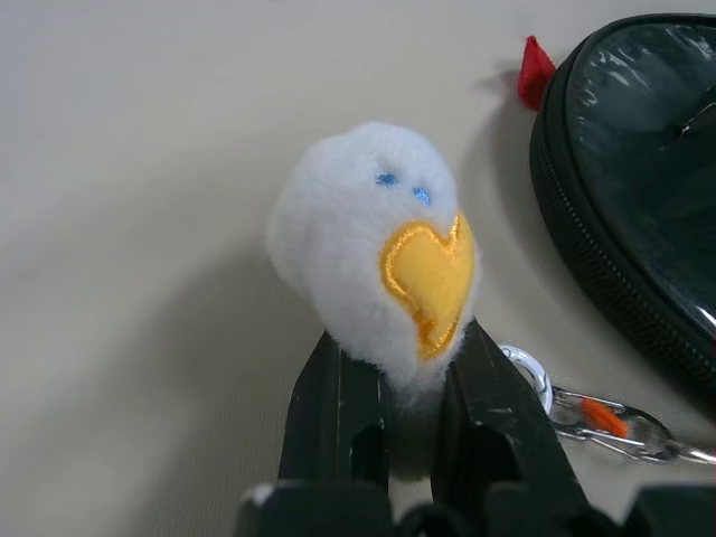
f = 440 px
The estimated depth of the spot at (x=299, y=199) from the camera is 3 inches.
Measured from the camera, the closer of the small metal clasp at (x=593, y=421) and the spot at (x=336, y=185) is the spot at (x=336, y=185).
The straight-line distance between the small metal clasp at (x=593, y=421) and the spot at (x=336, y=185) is 3 inches.
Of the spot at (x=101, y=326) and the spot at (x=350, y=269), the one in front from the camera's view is the spot at (x=350, y=269).
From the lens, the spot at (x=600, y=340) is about 5 inches away.
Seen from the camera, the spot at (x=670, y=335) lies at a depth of 4 inches.
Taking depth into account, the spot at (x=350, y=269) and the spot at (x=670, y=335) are 4 inches apart.
